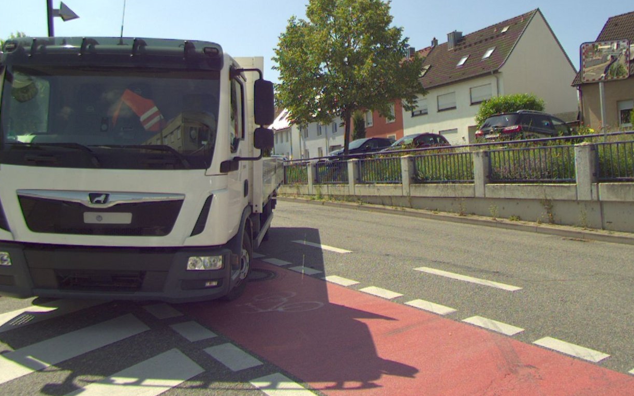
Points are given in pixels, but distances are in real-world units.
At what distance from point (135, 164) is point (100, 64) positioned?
39.7 inches

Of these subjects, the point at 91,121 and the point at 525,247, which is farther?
the point at 525,247

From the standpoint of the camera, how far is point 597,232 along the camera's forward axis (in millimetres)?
10561

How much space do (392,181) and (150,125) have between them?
35.5 feet

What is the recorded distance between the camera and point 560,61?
4191cm

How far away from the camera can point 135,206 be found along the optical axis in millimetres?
4555

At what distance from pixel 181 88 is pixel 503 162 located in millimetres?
9544

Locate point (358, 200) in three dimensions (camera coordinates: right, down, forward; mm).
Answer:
(1332, 52, 16609)

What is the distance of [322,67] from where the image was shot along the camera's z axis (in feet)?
70.1

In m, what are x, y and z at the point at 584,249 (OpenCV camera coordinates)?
(4.43, 0.82, 8.81)

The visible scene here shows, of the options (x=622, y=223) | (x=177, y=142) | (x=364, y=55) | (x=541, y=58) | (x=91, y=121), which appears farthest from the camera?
(x=541, y=58)

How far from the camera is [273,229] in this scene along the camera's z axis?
1072cm

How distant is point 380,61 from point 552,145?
25.6ft

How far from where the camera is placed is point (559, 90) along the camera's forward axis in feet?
137

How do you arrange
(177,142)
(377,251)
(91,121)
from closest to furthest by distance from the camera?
(177,142), (91,121), (377,251)

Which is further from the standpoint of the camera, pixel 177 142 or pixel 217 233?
pixel 177 142

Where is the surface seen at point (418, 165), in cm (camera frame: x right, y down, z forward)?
(294, -91, 1500)

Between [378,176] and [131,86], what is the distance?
1149 cm

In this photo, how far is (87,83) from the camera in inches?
232

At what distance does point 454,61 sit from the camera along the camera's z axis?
43.2 meters

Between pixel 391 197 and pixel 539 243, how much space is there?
6.50m

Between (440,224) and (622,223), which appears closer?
(622,223)

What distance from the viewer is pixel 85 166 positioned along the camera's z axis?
4466mm
